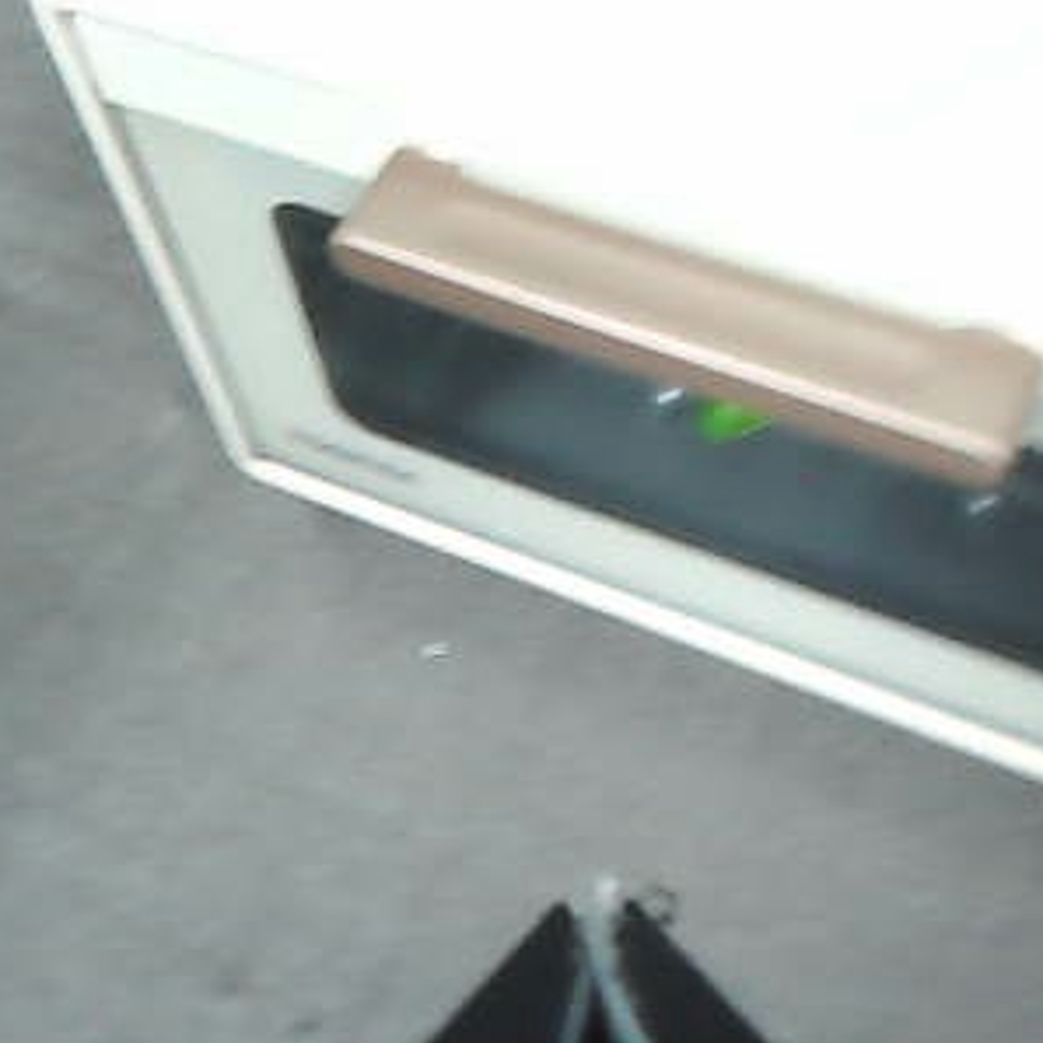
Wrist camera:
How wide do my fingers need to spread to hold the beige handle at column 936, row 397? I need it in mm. Approx. 25 millimetres.
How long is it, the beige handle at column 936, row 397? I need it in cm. Approx. 12.9 centimetres.
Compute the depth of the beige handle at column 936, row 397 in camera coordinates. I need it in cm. Approx. 27.4 centimetres.
